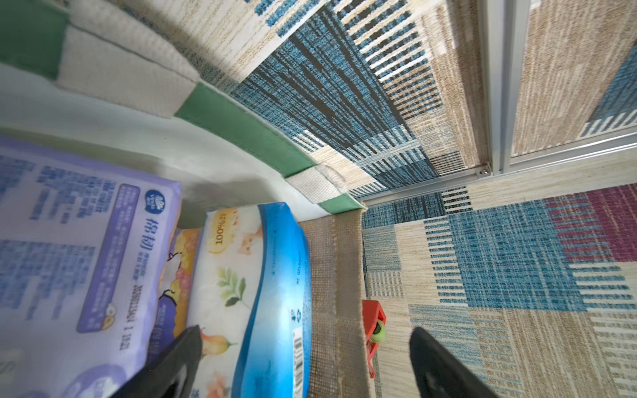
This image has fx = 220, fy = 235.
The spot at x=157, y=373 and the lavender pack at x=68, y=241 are 3.9 inches apart.
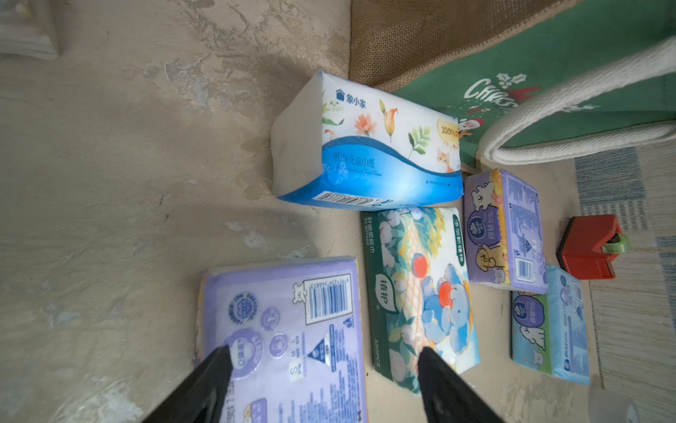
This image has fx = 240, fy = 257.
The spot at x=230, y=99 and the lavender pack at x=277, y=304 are 6.1 inches apart.
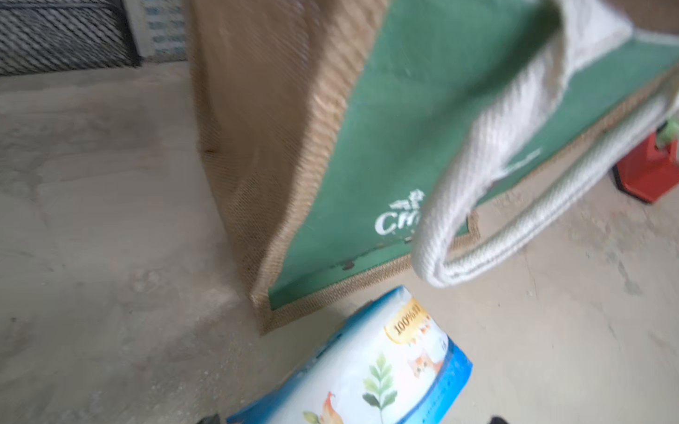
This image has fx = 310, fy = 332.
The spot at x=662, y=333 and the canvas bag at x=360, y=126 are 17.7 inches apart.
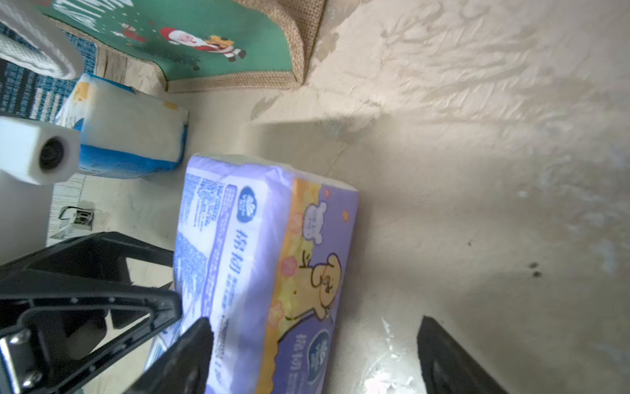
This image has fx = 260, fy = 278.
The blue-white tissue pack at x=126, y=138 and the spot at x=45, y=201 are 3.4 inches apart.
